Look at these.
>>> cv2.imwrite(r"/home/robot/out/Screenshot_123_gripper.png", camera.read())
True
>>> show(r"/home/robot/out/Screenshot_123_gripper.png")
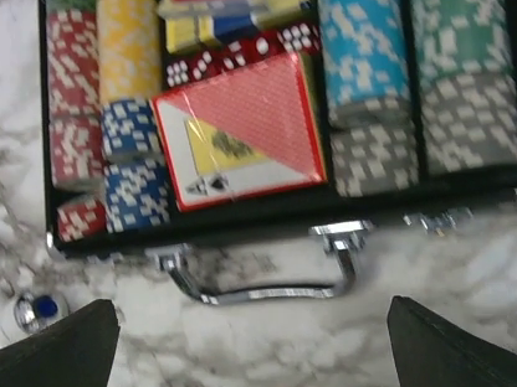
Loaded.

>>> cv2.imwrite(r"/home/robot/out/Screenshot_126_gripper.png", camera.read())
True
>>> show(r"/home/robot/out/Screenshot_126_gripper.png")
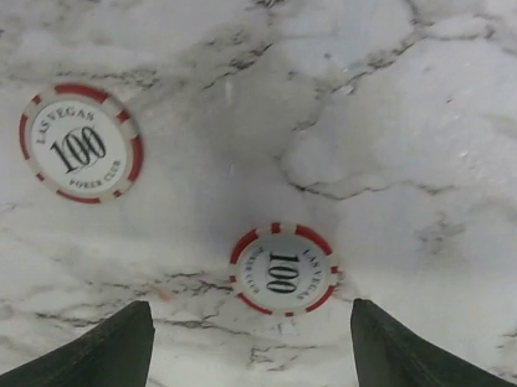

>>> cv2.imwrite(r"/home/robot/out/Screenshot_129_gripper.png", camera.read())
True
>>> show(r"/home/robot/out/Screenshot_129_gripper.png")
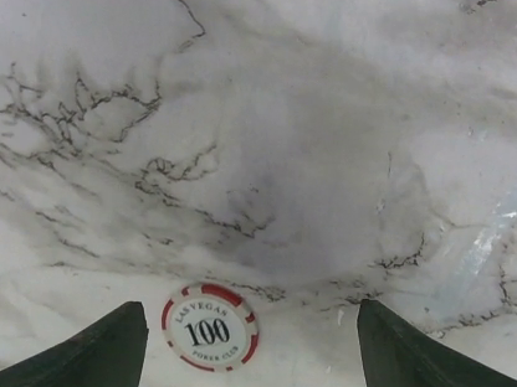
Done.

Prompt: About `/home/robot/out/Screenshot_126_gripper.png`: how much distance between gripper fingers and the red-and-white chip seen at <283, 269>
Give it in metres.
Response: 0.037

